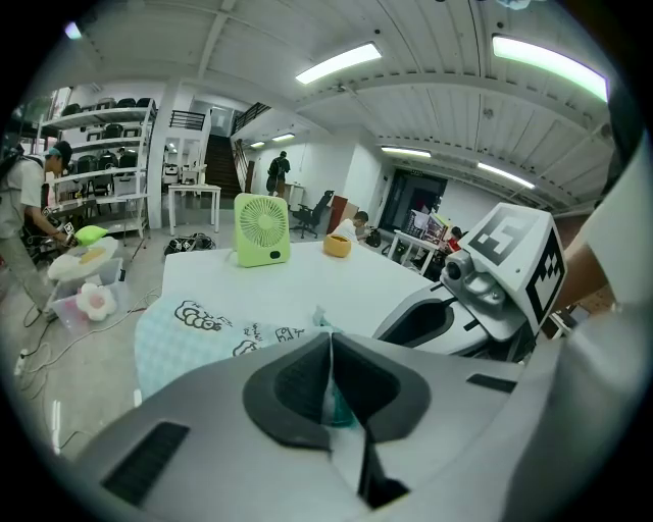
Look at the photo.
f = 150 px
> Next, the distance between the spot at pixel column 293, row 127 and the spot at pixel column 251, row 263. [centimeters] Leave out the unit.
515.9
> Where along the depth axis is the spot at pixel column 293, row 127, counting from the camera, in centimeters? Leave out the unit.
360.3
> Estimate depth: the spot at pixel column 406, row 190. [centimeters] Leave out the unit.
445.5
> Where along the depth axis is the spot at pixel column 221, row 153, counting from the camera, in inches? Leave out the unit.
154.8
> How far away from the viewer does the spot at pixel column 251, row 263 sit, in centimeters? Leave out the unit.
31.7
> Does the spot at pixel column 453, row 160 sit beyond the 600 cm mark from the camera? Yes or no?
no
